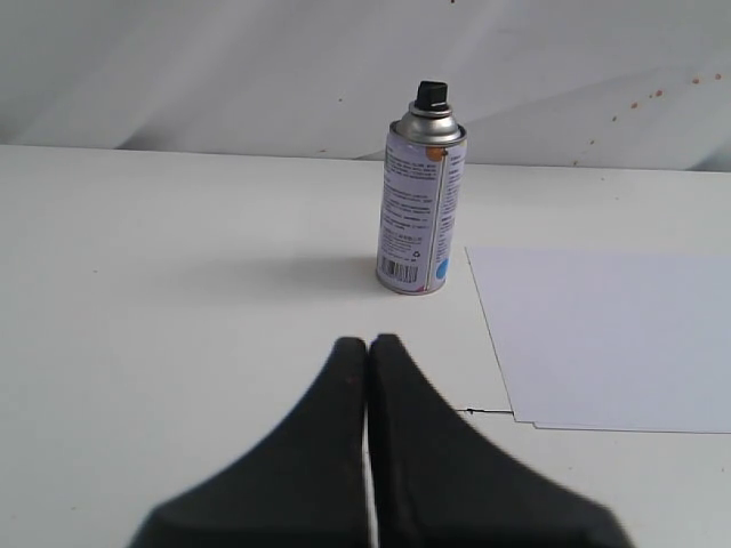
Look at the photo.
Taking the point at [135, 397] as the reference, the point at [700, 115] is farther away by 31.7 centimetres.
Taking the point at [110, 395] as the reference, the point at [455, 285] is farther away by 11.9 centimetres.
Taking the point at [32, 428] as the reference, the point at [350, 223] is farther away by 22.6 centimetres.
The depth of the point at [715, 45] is 62.1 centimetres.
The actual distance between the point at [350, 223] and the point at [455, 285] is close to 13.6 centimetres.
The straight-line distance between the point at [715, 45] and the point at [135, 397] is 67.1 centimetres.
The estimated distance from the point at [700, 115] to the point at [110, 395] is 68.5 centimetres.
